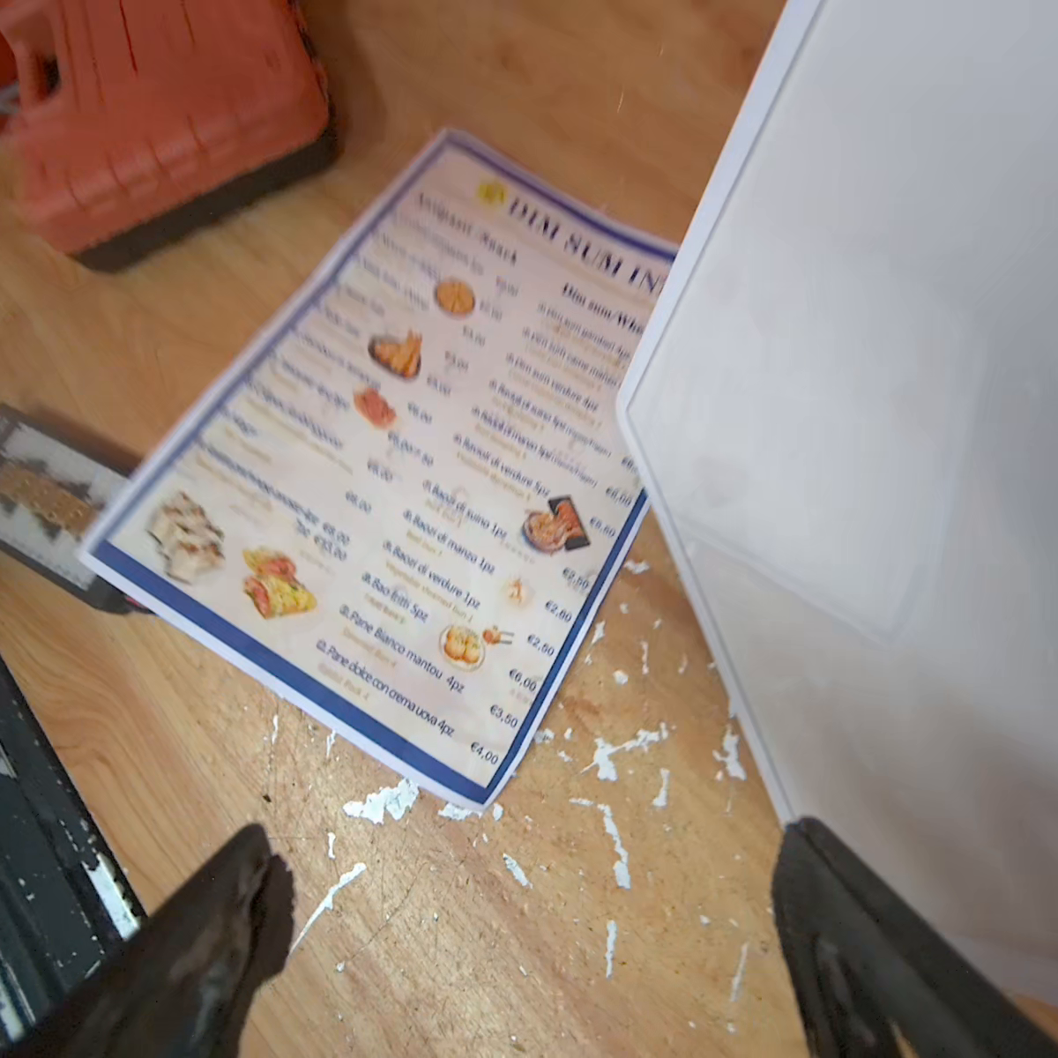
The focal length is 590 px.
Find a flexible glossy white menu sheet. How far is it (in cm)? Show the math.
Pixel: (376, 523)
Opposite edges: (275, 690), (591, 210)
Span in the image = √((591 − 275)² + (690 − 210)²) = 575 px
Real span ≈ 31.0 cm
Depth = focal length × real span / span in the image = 590 × 31.0 / 575 = 31.8 cm
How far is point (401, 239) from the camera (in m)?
0.373
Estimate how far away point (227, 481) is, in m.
0.337
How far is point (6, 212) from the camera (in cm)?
43.4
